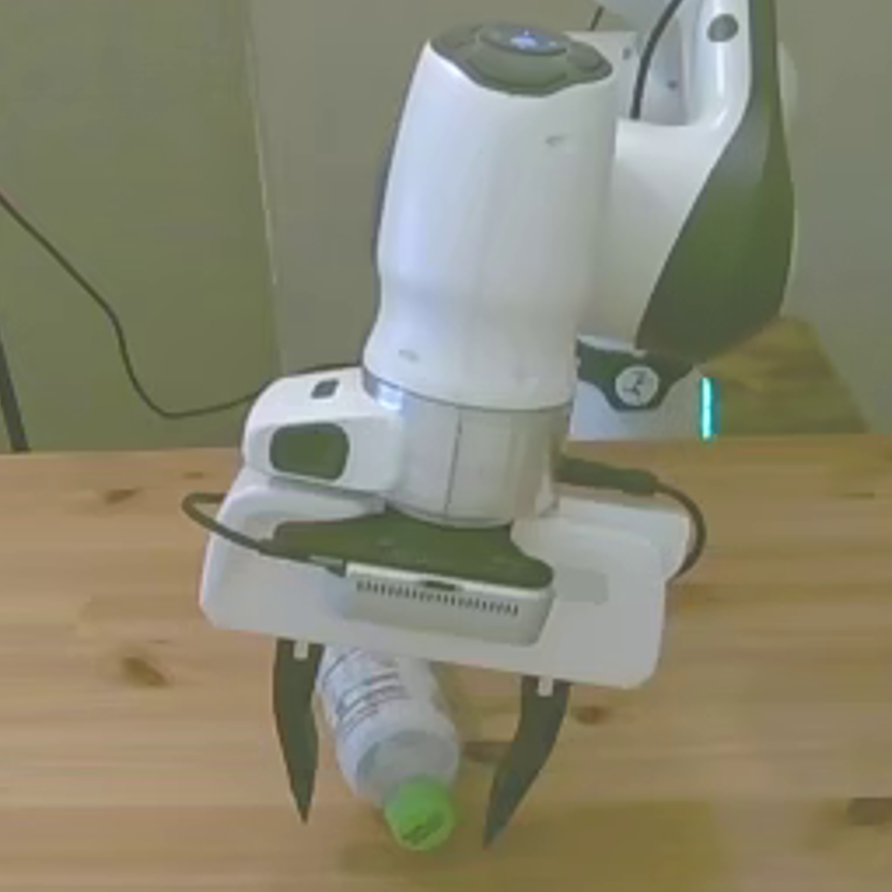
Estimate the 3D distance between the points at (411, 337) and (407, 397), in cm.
2.3
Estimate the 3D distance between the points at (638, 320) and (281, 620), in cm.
20.2
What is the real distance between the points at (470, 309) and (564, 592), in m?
0.136
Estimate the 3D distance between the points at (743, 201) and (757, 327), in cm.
5.7
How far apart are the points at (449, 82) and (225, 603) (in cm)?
23.5
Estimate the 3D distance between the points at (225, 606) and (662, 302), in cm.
22.8
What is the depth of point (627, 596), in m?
0.577
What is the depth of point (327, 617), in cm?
59.1
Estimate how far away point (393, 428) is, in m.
0.533
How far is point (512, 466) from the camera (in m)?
0.537
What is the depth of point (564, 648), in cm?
58.9
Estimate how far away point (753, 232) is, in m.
0.566
